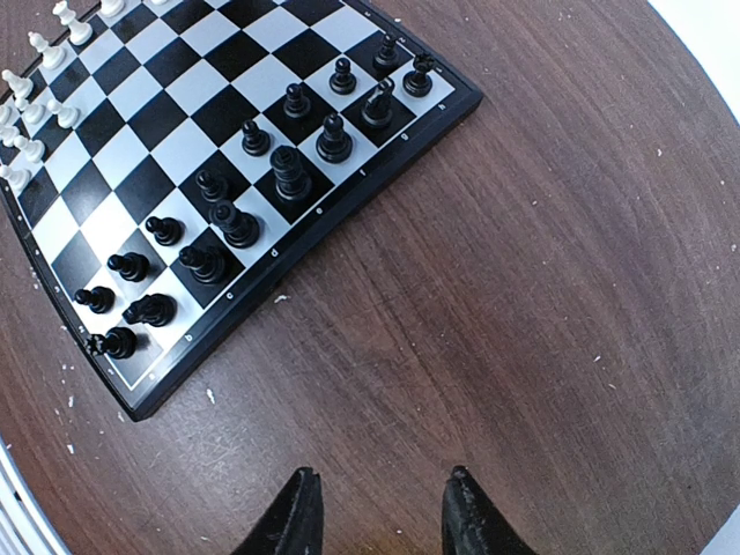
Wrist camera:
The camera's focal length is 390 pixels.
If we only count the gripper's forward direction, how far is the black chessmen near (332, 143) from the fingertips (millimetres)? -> 142
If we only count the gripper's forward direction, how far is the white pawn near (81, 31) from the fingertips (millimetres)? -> 188
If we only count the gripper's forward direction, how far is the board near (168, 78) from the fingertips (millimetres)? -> 173
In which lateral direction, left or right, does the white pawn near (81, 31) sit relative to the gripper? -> left
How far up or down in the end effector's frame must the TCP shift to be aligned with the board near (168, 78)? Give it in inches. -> up by 4.7
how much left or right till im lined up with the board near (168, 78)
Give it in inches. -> left by 5.3
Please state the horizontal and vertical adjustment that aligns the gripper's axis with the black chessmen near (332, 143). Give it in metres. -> left by 0.025, up by 0.071
